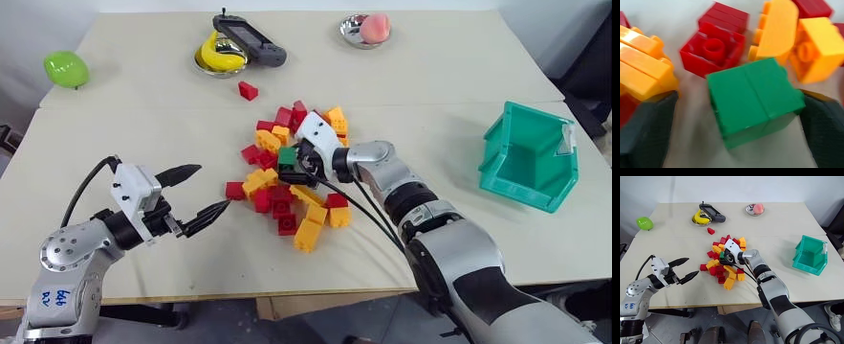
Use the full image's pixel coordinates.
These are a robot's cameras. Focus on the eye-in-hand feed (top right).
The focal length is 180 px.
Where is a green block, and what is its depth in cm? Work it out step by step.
Position in the image: (754, 101)
Endpoints: (715, 112), (793, 86)
Span in pixels = √((793 − 715)² + (112 − 86)²) = 82 px
Physical span ≈ 3.9 cm
Depth = focal length × physical span ÷ span in pixels = 180 × 3.9 ÷ 82 = 8.6 cm
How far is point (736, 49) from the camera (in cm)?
11.0
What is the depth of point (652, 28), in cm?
14.3
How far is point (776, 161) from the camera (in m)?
0.093
